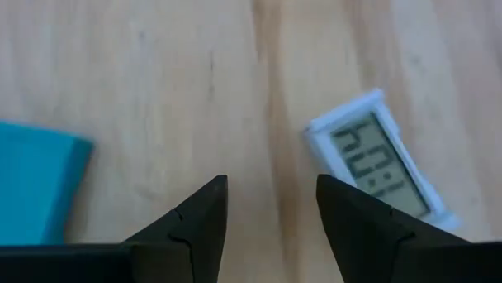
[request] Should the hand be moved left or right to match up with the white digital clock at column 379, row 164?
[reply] right
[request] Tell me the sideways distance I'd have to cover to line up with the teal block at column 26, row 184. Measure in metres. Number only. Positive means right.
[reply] -0.093
